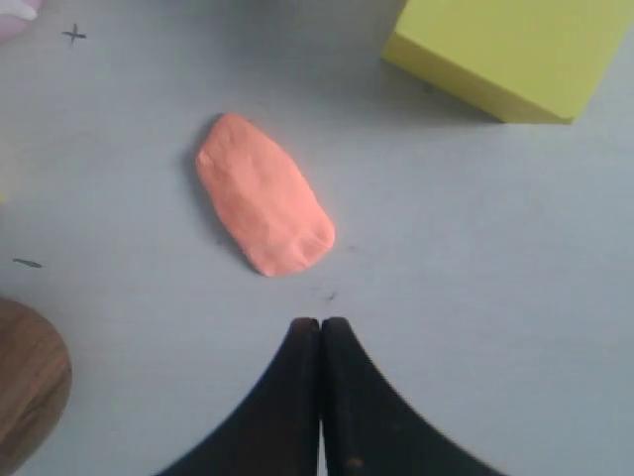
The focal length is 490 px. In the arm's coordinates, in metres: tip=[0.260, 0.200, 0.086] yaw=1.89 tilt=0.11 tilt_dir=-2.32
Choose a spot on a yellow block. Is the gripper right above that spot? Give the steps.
Yellow block: at (527, 59)
Spot straight below the gripper: (327, 238)
Error right in the image ≈ 0.059 m
Error up in the image ≈ 0.072 m
Image right, in the arm's axes = (cos(yaw), sin(yaw)) = (cos(1.89), sin(1.89)) = (-0.314, 0.949)
Image up, in the arm's axes = (-sin(yaw), cos(yaw)) = (-0.949, -0.314)
Move = error right · image right + error up · image up = 0.059 · (-0.314, 0.949) + 0.072 · (-0.949, -0.314) = (-0.087, 0.033) m
New position = tip + move = (0.260, 0.200) + (-0.087, 0.033) = (0.173, 0.233) m
Distance to move = √((-0.087)² + 0.033²) = 0.093 m
Lined up (within 0.02 m)? 0.093 ≥ 0.02, so no
